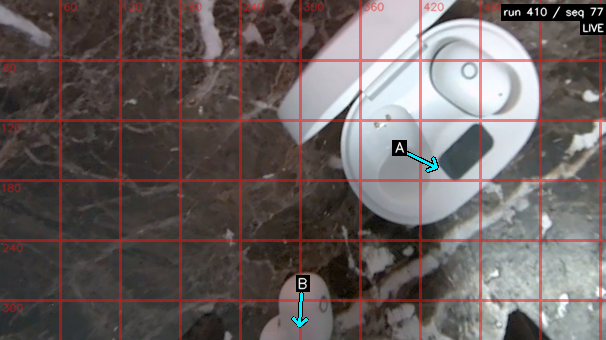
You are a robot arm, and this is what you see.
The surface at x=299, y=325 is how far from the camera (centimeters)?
10.8 cm
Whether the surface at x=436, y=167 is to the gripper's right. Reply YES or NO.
YES
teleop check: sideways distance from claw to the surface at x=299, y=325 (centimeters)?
left 1.6 cm
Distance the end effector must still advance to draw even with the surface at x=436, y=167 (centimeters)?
2.4 cm
